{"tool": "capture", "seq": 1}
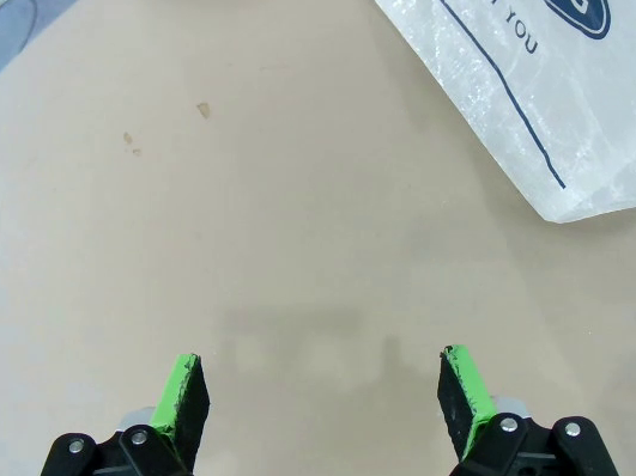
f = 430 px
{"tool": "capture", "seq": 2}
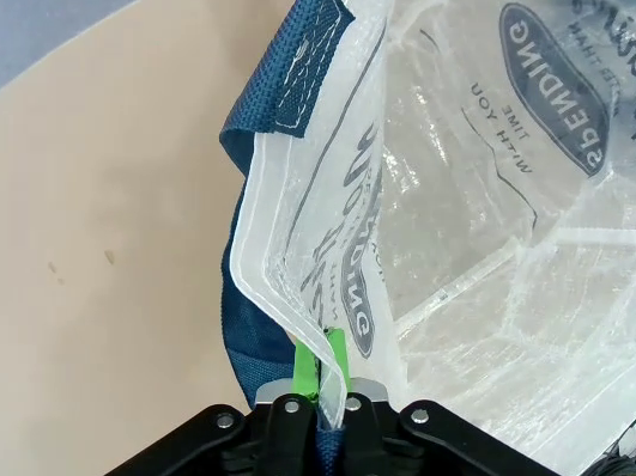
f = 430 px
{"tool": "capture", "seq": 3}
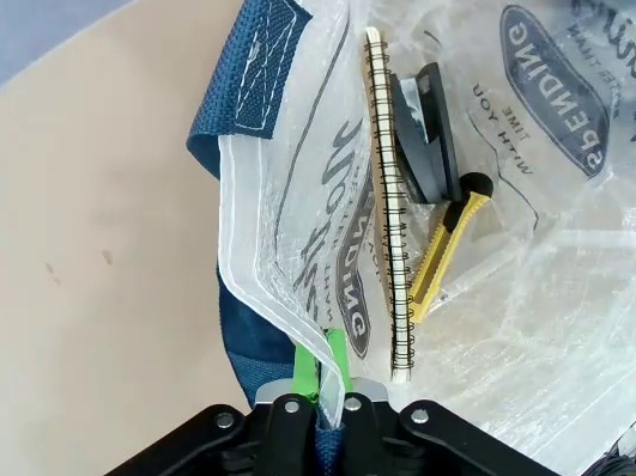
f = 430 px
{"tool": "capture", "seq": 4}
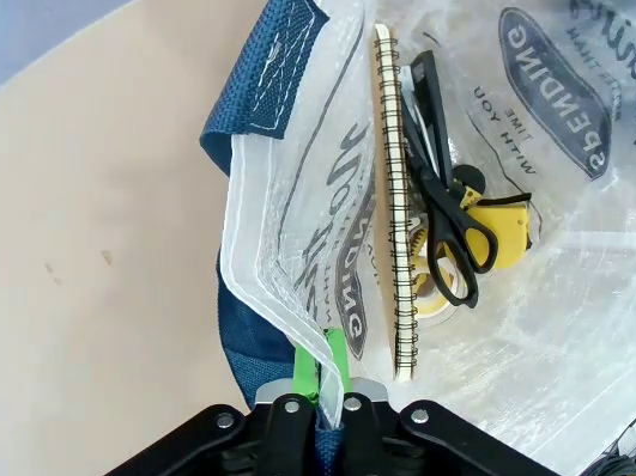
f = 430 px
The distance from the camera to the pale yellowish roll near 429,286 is 13 inches.
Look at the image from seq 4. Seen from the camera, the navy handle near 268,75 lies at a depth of 5 inches.
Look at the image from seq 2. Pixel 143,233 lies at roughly 14 inches from the camera.
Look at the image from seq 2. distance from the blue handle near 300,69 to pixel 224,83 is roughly 10 inches
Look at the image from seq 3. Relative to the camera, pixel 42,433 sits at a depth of 13 inches.
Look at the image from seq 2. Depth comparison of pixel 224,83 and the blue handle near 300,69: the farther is pixel 224,83.
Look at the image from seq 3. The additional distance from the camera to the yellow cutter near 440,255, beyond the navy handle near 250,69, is 9 inches.
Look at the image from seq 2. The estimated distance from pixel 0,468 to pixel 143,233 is 13 inches.
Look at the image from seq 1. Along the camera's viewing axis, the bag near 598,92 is 6 inches out.
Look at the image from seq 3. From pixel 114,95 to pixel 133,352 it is 9 inches.
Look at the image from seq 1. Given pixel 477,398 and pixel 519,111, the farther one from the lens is pixel 519,111.
